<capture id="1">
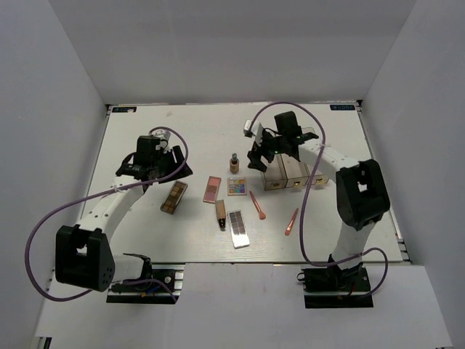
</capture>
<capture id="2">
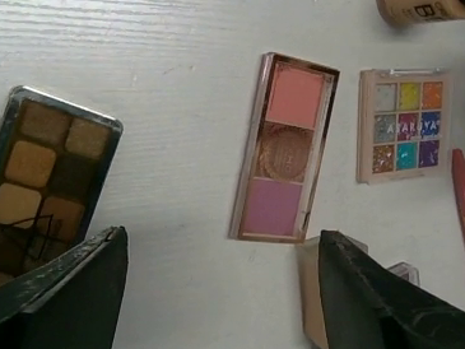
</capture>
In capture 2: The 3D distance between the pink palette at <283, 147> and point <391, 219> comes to 4.2 in.
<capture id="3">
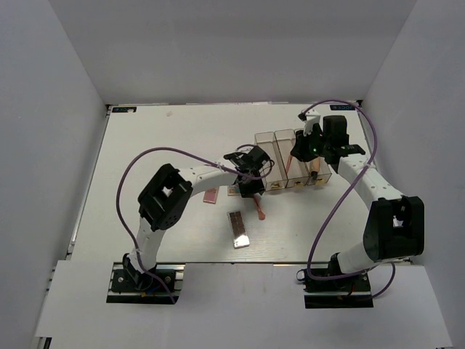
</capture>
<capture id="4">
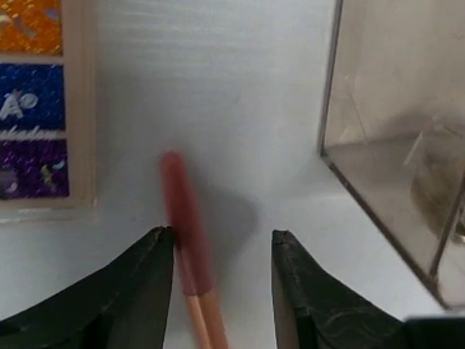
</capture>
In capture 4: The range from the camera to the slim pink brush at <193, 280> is 6.5 in.
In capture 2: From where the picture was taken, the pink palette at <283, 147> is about 11.1 in away.
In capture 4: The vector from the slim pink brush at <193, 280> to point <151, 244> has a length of 1.6 in.
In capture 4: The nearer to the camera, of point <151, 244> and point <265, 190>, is point <151, 244>.
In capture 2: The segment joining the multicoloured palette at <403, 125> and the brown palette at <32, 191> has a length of 8.7 in.
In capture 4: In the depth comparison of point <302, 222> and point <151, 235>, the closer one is point <151, 235>.
